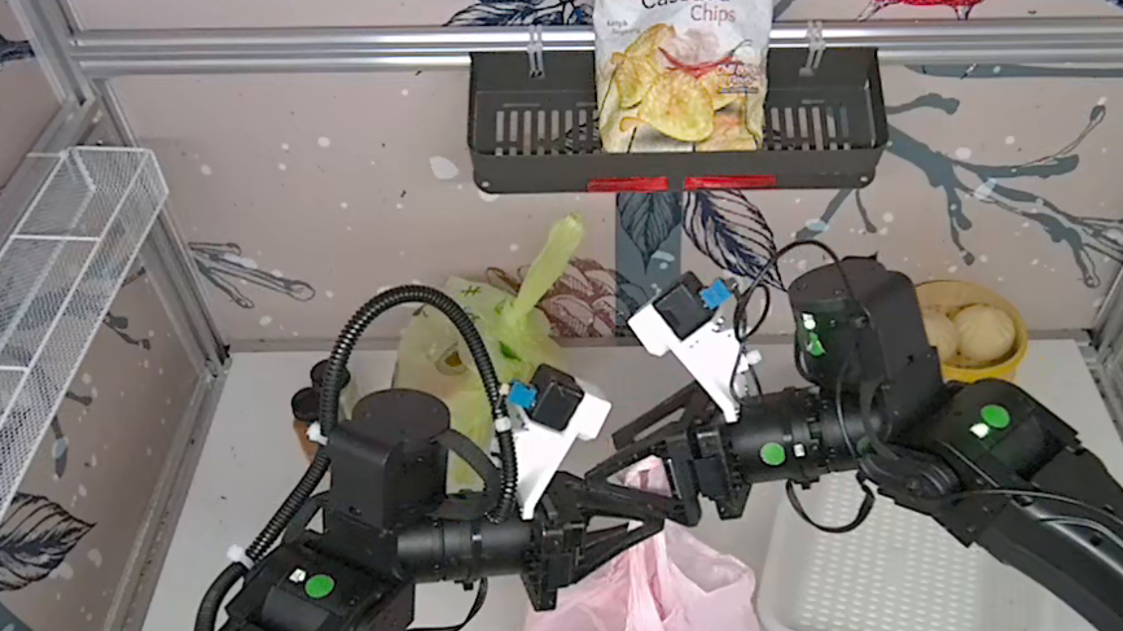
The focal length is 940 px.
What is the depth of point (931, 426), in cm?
51.7
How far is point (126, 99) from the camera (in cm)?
101.3
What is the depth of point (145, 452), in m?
1.14
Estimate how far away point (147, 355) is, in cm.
113.9
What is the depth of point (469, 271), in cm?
120.6
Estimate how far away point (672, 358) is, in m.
0.59
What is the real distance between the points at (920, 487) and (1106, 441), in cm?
78.0
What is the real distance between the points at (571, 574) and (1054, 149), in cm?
83.7
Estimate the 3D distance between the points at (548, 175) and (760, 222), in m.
0.34
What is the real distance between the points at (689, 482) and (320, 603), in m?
0.23
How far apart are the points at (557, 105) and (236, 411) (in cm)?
57.1
